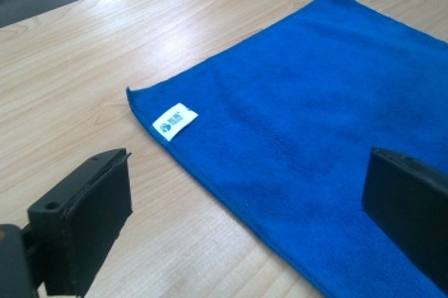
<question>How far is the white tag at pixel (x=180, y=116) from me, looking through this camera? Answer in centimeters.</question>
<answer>22.2 centimeters</answer>
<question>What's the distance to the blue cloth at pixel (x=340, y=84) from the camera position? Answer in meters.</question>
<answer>0.252 meters</answer>
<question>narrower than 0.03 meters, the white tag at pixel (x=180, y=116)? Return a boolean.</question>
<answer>True</answer>
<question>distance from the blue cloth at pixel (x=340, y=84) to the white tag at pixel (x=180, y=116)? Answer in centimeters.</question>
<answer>15.0 centimeters</answer>
